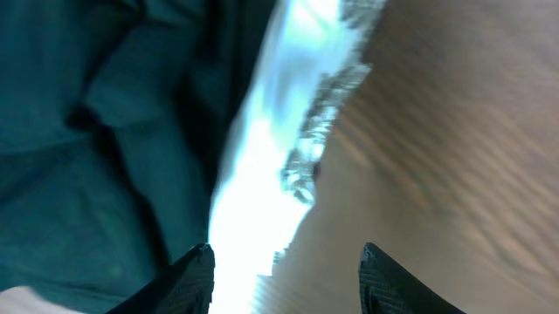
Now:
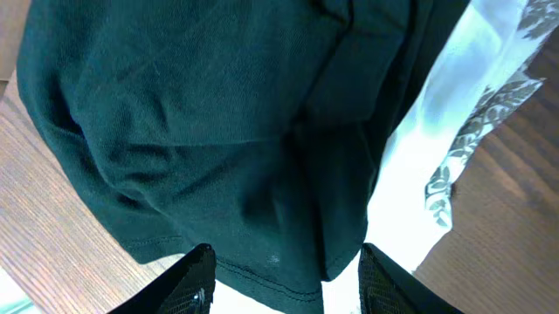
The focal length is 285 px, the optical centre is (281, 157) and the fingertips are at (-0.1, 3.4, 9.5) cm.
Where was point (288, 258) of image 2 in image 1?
[131, 267]
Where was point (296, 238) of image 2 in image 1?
[133, 243]
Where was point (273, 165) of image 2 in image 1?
[83, 173]
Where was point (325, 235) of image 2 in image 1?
[164, 235]
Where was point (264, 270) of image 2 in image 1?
[108, 285]
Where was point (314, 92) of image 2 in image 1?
[93, 86]
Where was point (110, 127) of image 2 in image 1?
out of view
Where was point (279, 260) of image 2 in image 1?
[120, 272]
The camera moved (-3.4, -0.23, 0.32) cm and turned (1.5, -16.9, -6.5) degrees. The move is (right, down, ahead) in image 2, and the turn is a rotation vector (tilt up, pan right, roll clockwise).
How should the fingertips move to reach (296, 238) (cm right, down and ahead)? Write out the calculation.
Same point in image 1: (133, 243)
Lens distortion: small
Corrected for the turn = (133, 243) rotated by (-1.5, 16.9, 6.5) degrees = (219, 231)
Shift in x = 219 − 296 = -77 px
Pixels from centre = 219 − 281 = -62 px
Depth = (focal length × move right − pixels from centre × move ahead) / shift = (285 × (-3.4) − (-62) × 0.32) / (-77) = (-969 − (-19.84)) / (-77) = -949.16 / (-77) = 12.3 cm
Right of the camera = (x − centre x) × depth / focal length = (296 − 281) × 12.3 / 285 = 0.6 cm
Down from the camera = (y − centre y) × depth / focal length = (238 − 157) × 12.3 / 285 = 3.5 cm
From the fingertips = (right, down, depth) − fingertips = (0.6, 3.5, 12.3) − (-0.1, 3.4, 9.5) = (0.7, 0.1, 2.8) cm
Between the fingers? no
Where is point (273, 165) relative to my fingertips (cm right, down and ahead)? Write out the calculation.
Same point in image 1: (83, 173)
Lens distortion: small
Corrected for the turn = (83, 173) rotated by (-1.5, 16.9, 6.5) degrees = (188, 163)
Shift in x = 188 − 273 = -85 px
Pixels from centre = 188 − 281 = -93 px
Depth = (focal length × move right − pixels from centre × move ahead) / shift = (285 × (-3.4) − (-93) × 0.32) / (-85) = (-969 − (-29.76)) / (-85) = -939.24 / (-85) = 11.0 cm
Right of the camera = (x − centre x) × depth / focal length = (273 − 281) × 11.0 / 285 = -0.3 cm
Down from the camera = (y − centre y) × depth / focal length = (165 − 157) × 11.0 / 285 = 0.3 cm
From the fingertips = (right, down, depth) − fingertips = (-0.3, 0.3, 11.0) − (-0.1, 3.4, 9.5) = (-0.2, -3.1, 1.5) cm
Between the fingers? no
